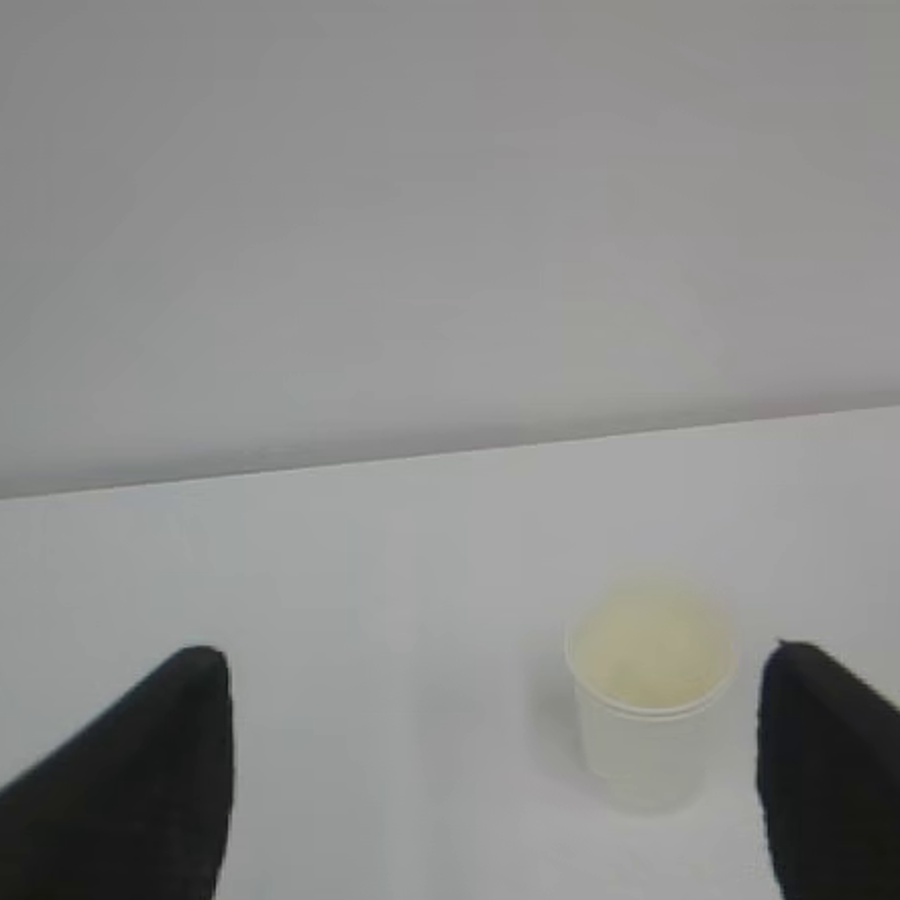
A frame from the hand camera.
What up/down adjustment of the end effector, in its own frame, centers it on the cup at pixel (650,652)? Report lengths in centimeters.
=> 16.4 down
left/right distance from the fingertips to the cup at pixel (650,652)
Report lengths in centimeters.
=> 7.2 to the right
